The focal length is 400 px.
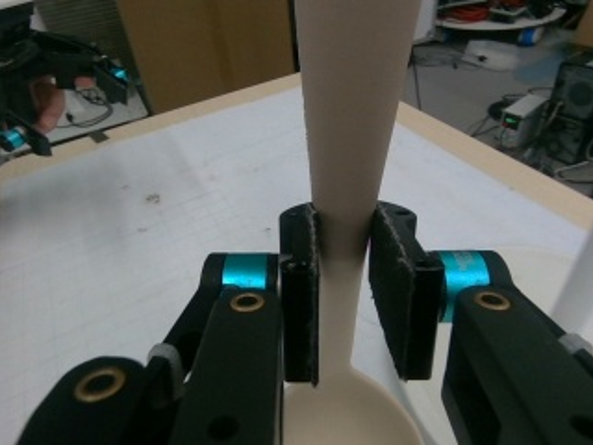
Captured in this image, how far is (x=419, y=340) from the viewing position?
3.17 inches

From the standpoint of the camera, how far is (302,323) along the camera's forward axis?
0.08m

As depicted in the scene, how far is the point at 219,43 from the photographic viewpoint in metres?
1.80

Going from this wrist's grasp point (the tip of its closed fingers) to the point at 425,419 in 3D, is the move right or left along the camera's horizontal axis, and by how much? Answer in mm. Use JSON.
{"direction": "right", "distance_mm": 68}

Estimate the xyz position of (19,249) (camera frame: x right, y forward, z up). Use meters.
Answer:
(-0.299, 0.434, -0.029)

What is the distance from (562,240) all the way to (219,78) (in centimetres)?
179.8

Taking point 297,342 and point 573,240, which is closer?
point 297,342

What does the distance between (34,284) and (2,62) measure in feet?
0.68

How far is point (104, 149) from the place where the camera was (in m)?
0.59

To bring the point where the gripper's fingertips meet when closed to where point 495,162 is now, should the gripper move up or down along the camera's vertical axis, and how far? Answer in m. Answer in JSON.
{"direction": "up", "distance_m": 0.079}

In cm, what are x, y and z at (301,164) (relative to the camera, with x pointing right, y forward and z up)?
(0.6, 50.2, 7.3)

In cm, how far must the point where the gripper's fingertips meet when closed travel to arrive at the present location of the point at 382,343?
21.0

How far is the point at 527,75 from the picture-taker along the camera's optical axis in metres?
2.11

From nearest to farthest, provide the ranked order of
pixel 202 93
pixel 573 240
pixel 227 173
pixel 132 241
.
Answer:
1. pixel 573 240
2. pixel 132 241
3. pixel 227 173
4. pixel 202 93

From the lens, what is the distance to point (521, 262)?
0.32m

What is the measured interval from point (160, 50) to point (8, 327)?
1653 millimetres

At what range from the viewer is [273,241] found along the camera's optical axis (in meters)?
0.40

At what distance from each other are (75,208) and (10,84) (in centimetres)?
16.2

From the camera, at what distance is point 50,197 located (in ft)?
1.66

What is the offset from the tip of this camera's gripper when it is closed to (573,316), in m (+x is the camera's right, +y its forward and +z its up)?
(0.156, 0.126, -0.048)

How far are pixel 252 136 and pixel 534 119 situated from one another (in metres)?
1.40

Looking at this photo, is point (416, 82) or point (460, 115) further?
point (416, 82)

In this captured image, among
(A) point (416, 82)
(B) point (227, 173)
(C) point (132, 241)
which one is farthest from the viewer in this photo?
(A) point (416, 82)

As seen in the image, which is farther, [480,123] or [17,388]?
[480,123]

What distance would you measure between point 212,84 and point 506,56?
160.6 centimetres

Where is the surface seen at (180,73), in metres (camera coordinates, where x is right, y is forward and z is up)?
(-0.526, 1.826, 0.677)

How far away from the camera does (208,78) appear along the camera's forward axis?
1.88 meters
